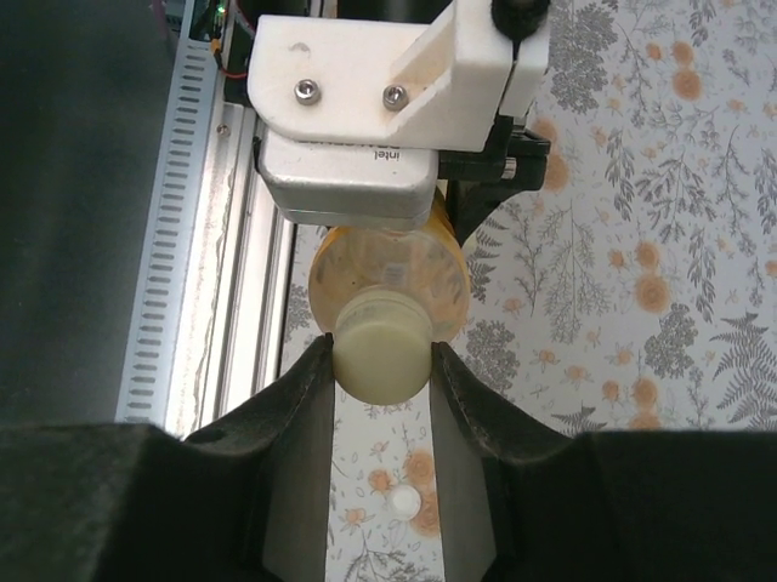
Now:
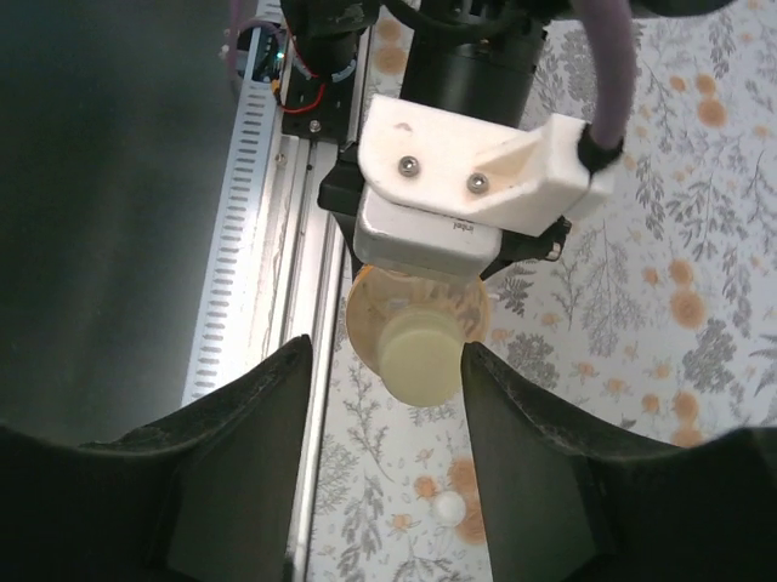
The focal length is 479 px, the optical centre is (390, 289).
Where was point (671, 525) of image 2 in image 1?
on the gripper
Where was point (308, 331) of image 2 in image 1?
[256, 321]
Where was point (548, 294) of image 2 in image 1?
[511, 278]
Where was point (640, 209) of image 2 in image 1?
[609, 187]
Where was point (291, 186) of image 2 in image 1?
[236, 160]
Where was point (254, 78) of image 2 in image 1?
[192, 36]
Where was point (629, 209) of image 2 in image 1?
[598, 188]
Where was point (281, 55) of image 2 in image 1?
[222, 9]
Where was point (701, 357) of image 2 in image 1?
[662, 342]
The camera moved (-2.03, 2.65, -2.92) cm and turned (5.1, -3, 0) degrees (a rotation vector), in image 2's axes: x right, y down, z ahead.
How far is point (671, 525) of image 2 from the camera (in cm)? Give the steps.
Match in image 1: it moves with the camera, so can't triangulate
Depth by eye ≈ 4.3 cm
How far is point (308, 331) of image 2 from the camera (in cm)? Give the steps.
Match in image 1: (256, 321)
Lens distortion: small
Without the rotation = (256, 321) rotated by (-5.1, 3, 0) degrees = (282, 363)
Parallax in y = 363 - 331 = 32 px
Pixels from centre = 363 - 289 = 74 px
Depth = (focal length · move down - pixels from centre · move ahead) / parallax = (479 · 2.65 - 74 · (-2.92)) / 32 = (1269.35 - (-216.08)) / 32 = 1485.43 / 32 = 46.4 cm
